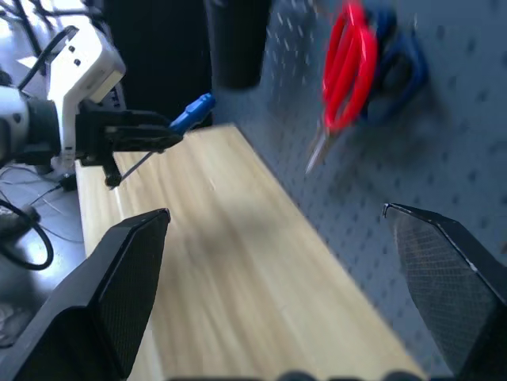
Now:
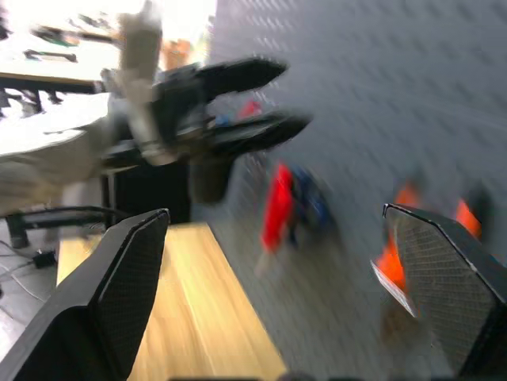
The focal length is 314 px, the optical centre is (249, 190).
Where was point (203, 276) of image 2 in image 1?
[239, 180]
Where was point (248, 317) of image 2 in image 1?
[294, 219]
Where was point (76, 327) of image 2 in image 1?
on the gripper
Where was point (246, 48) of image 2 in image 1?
out of view
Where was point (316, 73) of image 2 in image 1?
out of view
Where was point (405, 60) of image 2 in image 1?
out of view
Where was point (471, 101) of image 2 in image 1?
out of view
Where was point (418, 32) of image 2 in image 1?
out of view
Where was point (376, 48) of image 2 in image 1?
out of view
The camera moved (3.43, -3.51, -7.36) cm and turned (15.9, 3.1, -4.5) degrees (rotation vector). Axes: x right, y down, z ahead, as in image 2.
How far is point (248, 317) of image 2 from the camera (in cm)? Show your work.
In image 1: (294, 219)
Lens distortion: small
Corrected for the turn = (294, 219) rotated by (-15.9, -3.1, 4.5) degrees = (273, 314)
Disparity in x = 273 - 248 = 25 px
Pixels from centre = 273 - 249 = 24 px
Depth = (focal length · move right - pixels from centre · move ahead) / disparity = (314 · 3.43 - 24 · (-7.36)) / 25 = (1077.02 - (-176.64)) / 25 = 1253.66 / 25 = 50.1 cm
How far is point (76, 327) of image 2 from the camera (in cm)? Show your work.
In image 1: it moves with the camera, so can't triangulate
Estimated depth ≈ 6.0 cm
